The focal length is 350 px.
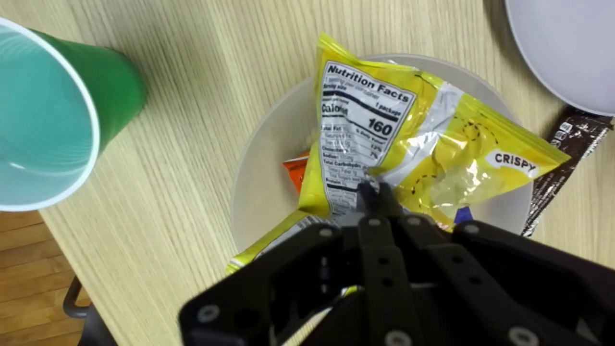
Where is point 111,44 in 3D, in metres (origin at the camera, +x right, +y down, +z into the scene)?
(-0.149, -0.092, 0.261)

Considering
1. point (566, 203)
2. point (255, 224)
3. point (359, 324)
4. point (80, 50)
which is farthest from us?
point (566, 203)

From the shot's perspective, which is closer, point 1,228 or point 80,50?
point 80,50

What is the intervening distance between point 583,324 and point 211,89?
26.1cm

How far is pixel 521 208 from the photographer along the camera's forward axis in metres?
0.241

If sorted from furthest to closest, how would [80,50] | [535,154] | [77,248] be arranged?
[77,248] → [80,50] → [535,154]

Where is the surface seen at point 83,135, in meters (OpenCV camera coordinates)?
(-0.159, -0.023, 0.244)

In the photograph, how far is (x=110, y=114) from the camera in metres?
0.189

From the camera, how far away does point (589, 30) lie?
11.20 inches

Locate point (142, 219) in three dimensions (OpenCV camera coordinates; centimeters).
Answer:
(-14.8, 4.5, 31.0)

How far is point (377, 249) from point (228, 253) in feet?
0.836

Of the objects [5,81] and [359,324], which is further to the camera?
[5,81]

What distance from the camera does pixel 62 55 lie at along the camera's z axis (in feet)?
0.504

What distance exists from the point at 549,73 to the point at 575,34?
0.120 ft

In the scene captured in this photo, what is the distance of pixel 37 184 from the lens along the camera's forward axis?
0.627 feet

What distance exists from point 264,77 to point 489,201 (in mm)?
195

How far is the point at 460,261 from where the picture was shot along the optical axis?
0.316 ft

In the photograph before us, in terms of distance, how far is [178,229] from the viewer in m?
0.317

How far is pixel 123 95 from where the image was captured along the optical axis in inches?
8.61

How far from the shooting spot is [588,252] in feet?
1.202

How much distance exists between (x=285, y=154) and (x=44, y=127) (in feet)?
0.546

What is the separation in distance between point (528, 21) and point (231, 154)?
0.259 m

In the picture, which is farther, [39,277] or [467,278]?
[39,277]
